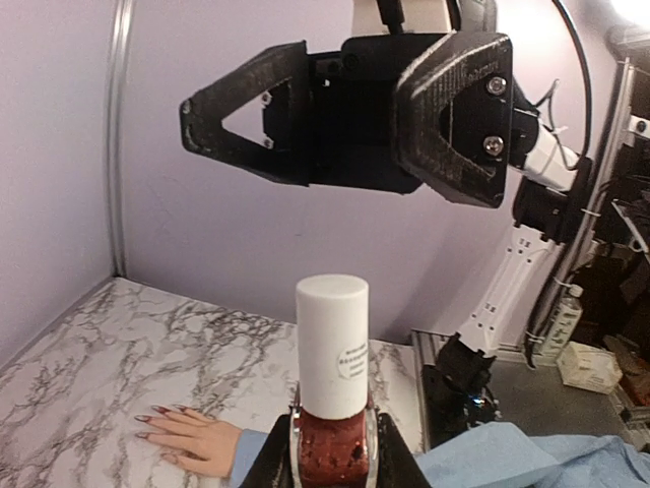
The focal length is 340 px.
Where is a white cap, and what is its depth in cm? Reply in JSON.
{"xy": [330, 300], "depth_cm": 6.6}
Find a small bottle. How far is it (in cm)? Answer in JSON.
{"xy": [567, 314], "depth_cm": 66.0}
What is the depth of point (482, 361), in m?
0.45
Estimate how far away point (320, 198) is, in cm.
64.5
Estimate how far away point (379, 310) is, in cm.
72.7
